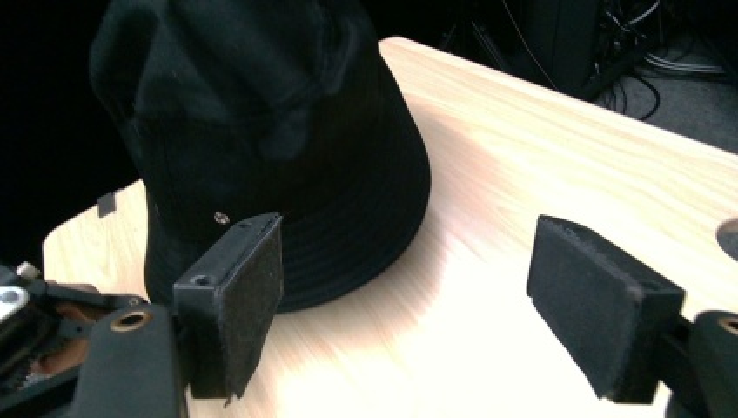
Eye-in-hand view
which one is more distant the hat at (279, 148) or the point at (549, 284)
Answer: I think the hat at (279, 148).
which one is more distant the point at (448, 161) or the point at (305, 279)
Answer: I think the point at (448, 161).
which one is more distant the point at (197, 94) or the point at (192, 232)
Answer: I think the point at (192, 232).
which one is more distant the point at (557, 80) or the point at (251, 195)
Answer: I think the point at (557, 80).
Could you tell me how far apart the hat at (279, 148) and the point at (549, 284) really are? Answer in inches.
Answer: approx 5.9 in
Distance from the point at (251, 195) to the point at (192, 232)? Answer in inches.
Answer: It's about 2.1 in.
